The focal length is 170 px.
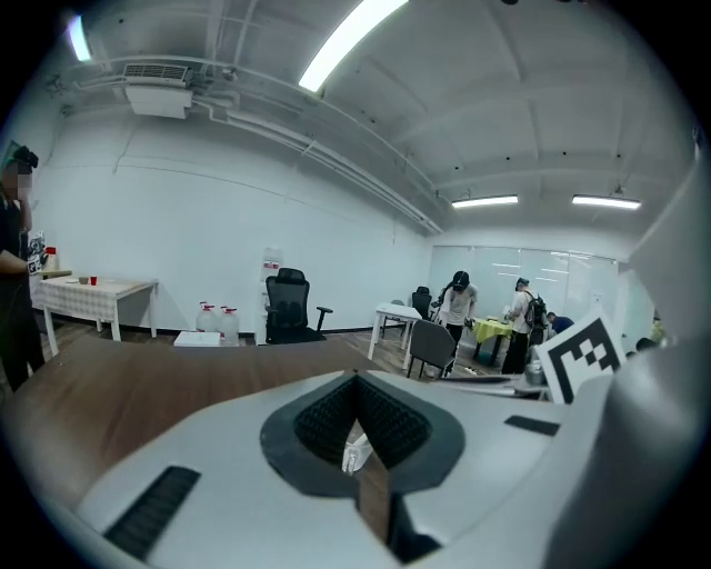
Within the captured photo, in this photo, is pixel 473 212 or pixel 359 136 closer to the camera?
pixel 359 136

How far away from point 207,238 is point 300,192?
1.580 metres

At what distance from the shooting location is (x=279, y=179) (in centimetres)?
225.8

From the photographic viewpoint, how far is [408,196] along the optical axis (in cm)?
369.3

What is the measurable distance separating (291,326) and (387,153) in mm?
3498

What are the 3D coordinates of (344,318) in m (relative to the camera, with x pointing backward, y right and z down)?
(-3.318, -0.201, 0.655)

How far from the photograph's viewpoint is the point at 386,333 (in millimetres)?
3691

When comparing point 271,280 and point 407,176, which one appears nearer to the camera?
point 271,280

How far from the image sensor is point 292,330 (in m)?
1.814

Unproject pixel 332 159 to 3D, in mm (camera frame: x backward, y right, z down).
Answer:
(-2234, -345, -1965)

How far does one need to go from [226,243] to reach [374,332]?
7.932ft

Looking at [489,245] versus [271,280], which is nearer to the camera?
[271,280]

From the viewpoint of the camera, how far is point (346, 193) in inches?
118.24

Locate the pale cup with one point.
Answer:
[356, 452]

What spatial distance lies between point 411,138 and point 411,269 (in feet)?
10.134

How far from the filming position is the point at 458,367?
91.91 inches

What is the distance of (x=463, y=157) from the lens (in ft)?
8.287

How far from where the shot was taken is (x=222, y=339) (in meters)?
1.738
